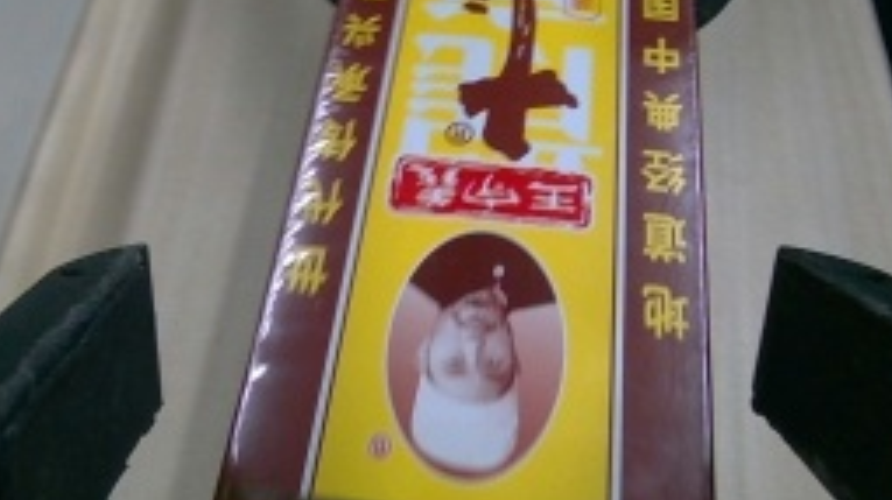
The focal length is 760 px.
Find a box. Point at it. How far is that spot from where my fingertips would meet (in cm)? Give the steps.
Where the fingertips would meet: pixel (456, 288), depth ≈ 11.4 cm
Box: pixel (470, 435), depth ≈ 9.6 cm
Ahead = object depth − fingertip depth = 9.6 − 11.4 = -1.8 cm
Right of the fingertips ≈ 0.0 cm
Down from the fingertips ≈ 1.7 cm
Distance = √(ahead² + right² + down²) = √((-1.8)² + 0.0² + 1.7²) = 2.5 cm
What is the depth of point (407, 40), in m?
0.12
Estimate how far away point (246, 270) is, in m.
0.18
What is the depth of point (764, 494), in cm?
16.0
